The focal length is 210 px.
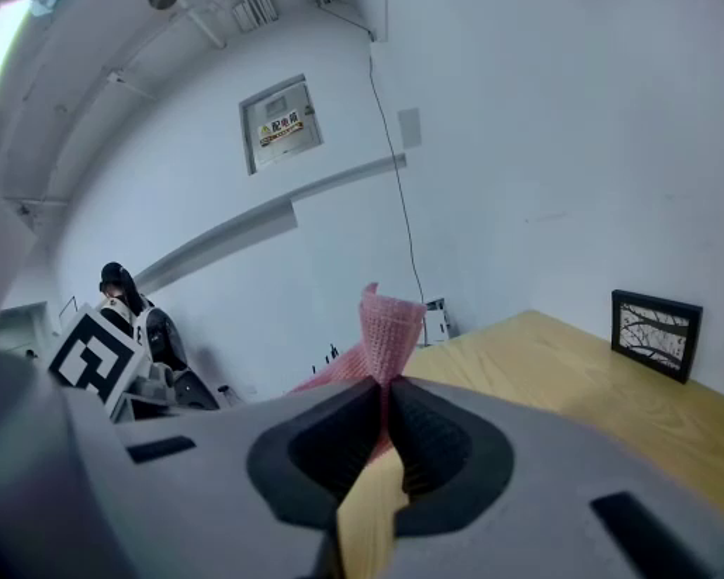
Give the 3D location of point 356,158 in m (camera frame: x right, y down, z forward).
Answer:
(-0.040, -0.678, 0.980)

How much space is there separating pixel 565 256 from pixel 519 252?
0.536 feet

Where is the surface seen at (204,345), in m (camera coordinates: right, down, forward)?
(-1.237, 0.449, 1.473)

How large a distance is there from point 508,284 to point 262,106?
1681 mm

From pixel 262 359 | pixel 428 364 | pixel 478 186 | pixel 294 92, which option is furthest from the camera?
pixel 262 359

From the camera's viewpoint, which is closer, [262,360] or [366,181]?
[366,181]

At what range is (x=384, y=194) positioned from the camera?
1.05m

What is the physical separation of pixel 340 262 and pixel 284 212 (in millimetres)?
499

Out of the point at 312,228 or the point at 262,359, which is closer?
the point at 312,228

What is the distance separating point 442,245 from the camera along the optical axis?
1.03 meters

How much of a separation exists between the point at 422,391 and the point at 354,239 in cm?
107.2

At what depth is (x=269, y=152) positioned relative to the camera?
1074 mm

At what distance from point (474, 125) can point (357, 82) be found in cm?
93.8

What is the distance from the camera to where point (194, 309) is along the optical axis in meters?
1.44

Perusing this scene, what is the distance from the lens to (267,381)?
4.742 feet

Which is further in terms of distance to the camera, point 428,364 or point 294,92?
point 294,92

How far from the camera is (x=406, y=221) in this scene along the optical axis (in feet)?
3.46

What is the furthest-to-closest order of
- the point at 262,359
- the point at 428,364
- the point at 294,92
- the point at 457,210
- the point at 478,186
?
the point at 262,359 > the point at 294,92 > the point at 457,210 > the point at 478,186 > the point at 428,364

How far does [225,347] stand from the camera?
1.45 meters

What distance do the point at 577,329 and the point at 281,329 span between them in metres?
1.43

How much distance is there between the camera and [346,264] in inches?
44.94

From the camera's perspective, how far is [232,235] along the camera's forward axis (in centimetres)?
130.9

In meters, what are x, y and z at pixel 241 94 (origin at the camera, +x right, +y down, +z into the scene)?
(-0.854, -1.276, 1.000)
